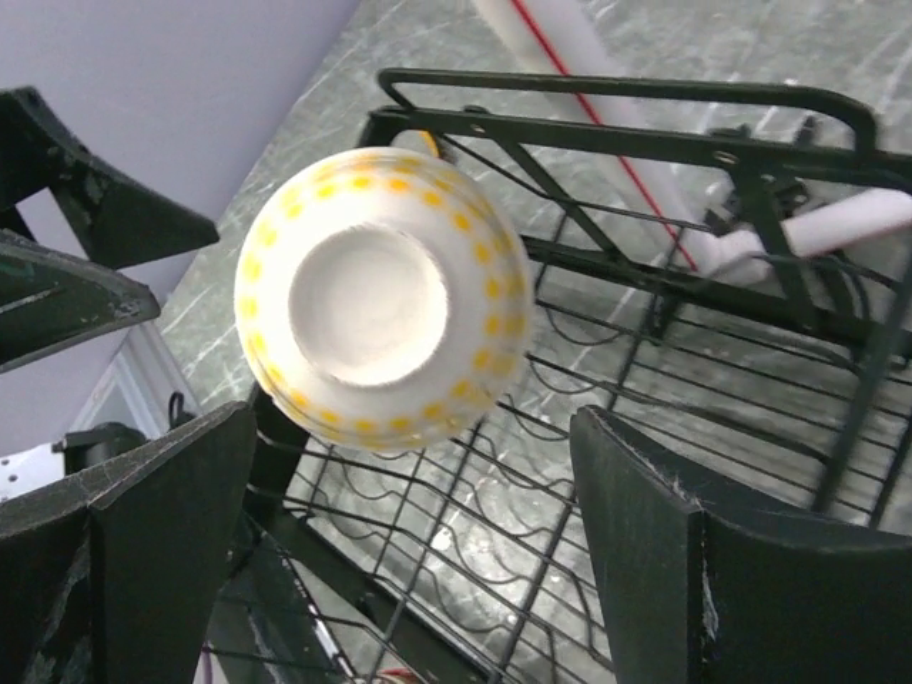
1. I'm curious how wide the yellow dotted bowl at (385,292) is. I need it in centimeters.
10.8
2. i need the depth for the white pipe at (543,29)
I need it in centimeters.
18.3
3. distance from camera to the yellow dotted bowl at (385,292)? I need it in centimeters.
20.0
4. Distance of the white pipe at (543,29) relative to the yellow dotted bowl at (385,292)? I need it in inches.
3.6
